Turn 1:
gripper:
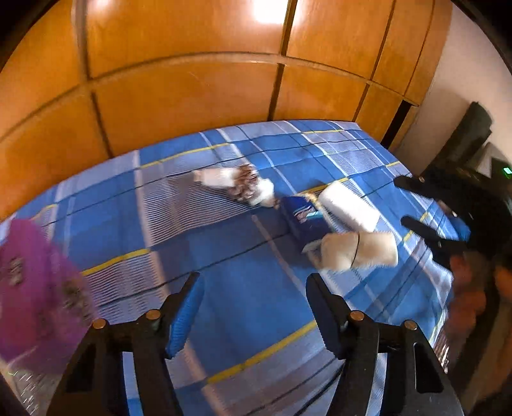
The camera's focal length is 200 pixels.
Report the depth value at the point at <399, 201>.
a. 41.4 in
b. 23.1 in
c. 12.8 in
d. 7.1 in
c.

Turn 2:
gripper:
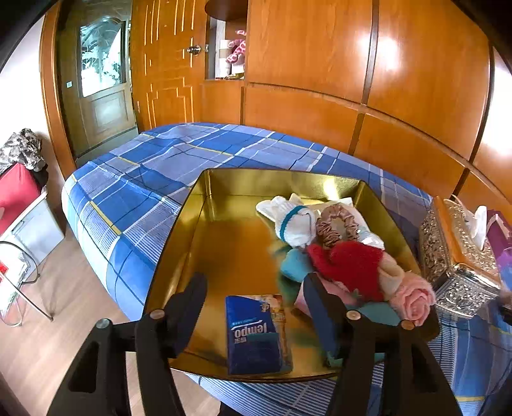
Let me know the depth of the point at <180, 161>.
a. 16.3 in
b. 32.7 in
a.

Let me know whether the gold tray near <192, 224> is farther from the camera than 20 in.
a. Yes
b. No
b.

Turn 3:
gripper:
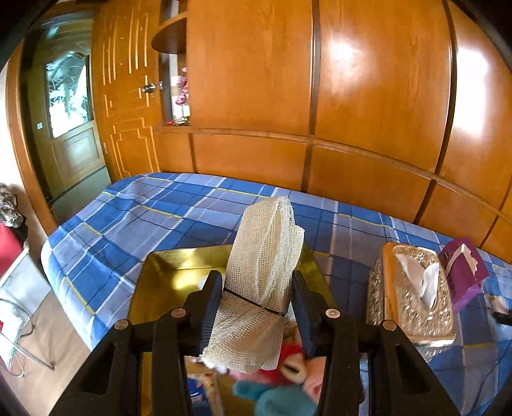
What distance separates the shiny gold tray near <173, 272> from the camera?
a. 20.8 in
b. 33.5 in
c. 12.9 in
c.

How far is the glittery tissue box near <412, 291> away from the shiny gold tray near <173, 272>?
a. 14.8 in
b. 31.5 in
a.

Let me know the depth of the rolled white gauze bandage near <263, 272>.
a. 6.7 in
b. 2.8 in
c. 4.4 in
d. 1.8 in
c.

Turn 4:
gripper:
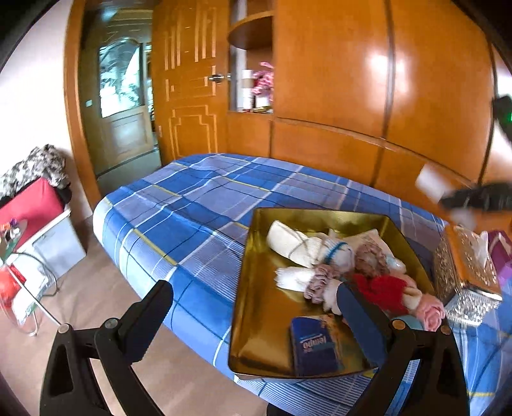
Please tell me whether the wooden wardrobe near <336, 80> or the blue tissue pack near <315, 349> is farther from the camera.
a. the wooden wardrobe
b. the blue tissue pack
a.

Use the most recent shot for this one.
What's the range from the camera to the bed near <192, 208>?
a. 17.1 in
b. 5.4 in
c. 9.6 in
a.

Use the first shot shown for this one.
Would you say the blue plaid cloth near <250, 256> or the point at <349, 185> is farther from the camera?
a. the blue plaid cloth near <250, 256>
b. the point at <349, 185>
b.

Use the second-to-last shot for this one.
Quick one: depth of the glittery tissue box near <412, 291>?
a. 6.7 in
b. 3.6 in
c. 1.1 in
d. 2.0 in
a.

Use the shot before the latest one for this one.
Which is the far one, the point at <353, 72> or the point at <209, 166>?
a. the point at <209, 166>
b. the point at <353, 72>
a.

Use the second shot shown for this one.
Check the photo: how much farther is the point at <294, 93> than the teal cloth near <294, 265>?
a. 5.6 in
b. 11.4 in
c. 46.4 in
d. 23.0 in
b.

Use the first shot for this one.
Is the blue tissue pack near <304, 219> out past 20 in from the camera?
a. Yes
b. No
b.

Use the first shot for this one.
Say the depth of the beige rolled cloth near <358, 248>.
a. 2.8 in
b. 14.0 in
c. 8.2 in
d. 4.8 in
c.

